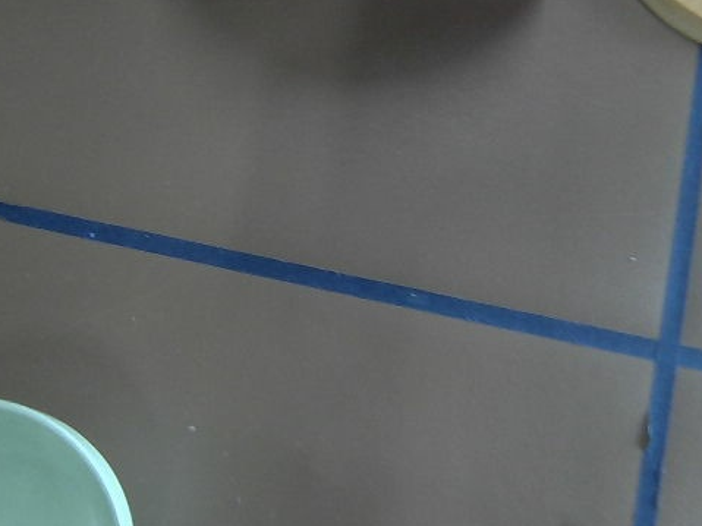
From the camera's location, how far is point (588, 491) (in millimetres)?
318

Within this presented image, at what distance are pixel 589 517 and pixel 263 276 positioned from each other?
0.624ft

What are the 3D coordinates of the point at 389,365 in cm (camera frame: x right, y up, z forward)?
(1.8, -5.0, 32.9)

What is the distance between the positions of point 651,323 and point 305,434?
0.174 metres

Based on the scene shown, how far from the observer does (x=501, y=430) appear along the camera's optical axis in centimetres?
32.3

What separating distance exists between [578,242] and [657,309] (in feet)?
0.160

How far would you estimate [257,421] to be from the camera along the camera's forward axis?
12.85 inches

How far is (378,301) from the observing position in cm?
33.3

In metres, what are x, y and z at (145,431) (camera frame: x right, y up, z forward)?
(-0.099, -0.081, 0.327)

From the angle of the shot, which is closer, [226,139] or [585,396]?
[585,396]

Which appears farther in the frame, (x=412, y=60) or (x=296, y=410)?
(x=412, y=60)

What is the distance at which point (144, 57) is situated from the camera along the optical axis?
35.4cm

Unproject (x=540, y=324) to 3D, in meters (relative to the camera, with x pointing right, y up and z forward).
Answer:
(0.091, -0.030, 0.330)

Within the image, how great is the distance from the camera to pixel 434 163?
0.343 meters

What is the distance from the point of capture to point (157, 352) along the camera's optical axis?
0.332m

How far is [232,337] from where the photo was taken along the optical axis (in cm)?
33.2

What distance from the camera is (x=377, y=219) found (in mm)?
339

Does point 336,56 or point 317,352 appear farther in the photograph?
point 336,56

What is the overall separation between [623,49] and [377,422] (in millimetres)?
227

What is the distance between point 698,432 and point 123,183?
304 mm

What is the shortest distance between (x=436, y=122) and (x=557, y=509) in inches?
7.67
